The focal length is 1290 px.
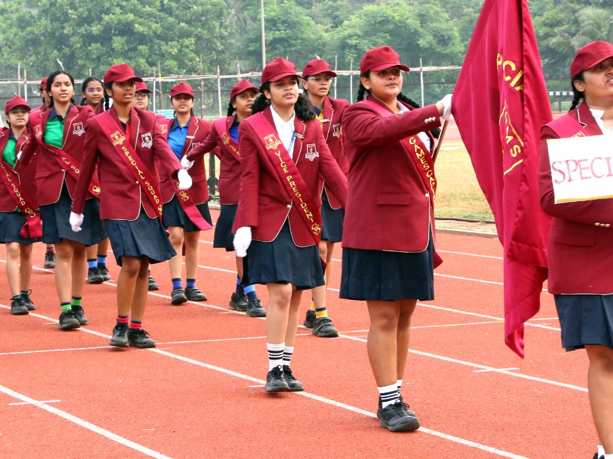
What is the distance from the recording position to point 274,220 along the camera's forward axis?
761 cm

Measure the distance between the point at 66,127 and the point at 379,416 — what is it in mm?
4653

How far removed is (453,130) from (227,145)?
40.2 m

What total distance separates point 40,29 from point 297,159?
4833cm

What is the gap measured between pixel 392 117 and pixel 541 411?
1927mm

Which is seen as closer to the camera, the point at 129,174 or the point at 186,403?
the point at 186,403

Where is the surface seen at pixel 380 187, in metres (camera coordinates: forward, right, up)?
(6.66, 0.38, 0.22)

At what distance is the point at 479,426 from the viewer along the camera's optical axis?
6.81 meters

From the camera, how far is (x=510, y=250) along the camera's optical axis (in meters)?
5.83

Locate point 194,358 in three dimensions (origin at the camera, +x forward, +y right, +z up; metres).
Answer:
(8.74, -0.76, -0.88)

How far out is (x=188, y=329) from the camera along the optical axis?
10.00 m

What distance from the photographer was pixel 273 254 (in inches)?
296

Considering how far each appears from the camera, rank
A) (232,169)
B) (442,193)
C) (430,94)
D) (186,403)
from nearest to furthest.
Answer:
(186,403), (232,169), (442,193), (430,94)

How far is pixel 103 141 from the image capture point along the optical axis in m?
9.08

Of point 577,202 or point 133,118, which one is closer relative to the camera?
point 577,202

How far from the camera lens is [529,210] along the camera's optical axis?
5.82 meters

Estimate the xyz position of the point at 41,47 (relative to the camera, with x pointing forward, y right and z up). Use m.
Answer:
(54.84, -11.41, 7.87)

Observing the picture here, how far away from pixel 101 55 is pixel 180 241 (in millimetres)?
42587

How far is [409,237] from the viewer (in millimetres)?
6634

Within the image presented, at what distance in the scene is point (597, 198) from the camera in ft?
17.4

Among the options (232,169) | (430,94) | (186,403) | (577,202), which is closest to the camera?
(577,202)

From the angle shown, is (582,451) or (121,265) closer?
(582,451)

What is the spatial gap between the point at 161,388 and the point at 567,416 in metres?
2.38
